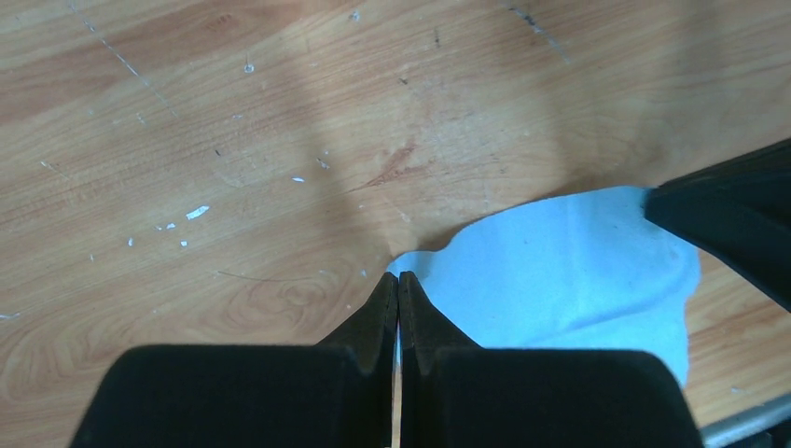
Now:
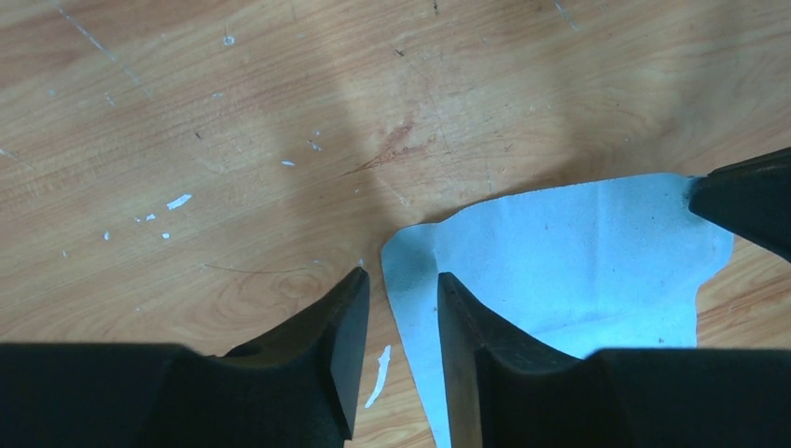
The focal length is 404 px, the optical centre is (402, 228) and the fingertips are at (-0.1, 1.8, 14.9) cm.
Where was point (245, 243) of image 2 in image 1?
[256, 252]
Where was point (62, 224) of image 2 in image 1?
[91, 230]
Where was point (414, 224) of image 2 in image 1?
[414, 240]
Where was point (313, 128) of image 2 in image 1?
[322, 148]
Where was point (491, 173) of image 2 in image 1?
[487, 192]
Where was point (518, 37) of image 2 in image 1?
[514, 69]
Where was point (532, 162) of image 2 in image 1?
[526, 184]
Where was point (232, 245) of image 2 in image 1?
[244, 253]
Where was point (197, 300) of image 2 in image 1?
[209, 304]
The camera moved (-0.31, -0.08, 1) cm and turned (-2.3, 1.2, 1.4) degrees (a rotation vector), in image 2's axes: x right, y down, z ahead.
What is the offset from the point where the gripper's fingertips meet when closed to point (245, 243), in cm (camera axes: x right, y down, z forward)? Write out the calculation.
In image 1: (256, 252)
Lens distortion: small
With the camera's turn undone = (256, 252) rotated by (2.3, -1.2, -1.4) degrees = (247, 240)
Disparity in y = 240 - 243 = -3 px, too small to triangulate
Estimated depth ~ 14.3 cm
Right of the camera = (x - centre x) * depth / focal length = (245 - 402) * 14.3 / 404 = -5.6 cm
Down from the camera = (y - centre y) * depth / focal length = (243 - 228) * 14.3 / 404 = 0.5 cm
From the fingertips = (right, down, depth) - fingertips = (-5.6, 0.5, 14.3) - (-0.1, 1.8, 14.9) = (-5.5, -1.3, -0.6) cm
Would closing now pinch that exact spot? no
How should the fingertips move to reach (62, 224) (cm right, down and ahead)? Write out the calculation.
In image 1: (91, 230)
Lens distortion: small
With the camera's turn undone = (91, 230) rotated by (2.3, -1.2, -1.4) degrees = (77, 222)
Disparity in x = 77 - 62 = 15 px
Pixels from centre = 77 - 402 = -325 px
Depth = (focal length * move right - pixels from centre * move ahead) / disparity = (404 * (-0.31) - (-325) * 1) / 15 = (-125.24 - (-325)) / 15 = 199.76 / 15 = 13.3 cm
Right of the camera ~ -11.4 cm
Down from the camera ~ -0.1 cm
From the fingertips = (right, down, depth) - fingertips = (-11.4, -0.1, 13.3) - (-0.1, 1.8, 14.9) = (-11.3, -1.9, -1.6) cm
Would closing now pinch that exact spot? no
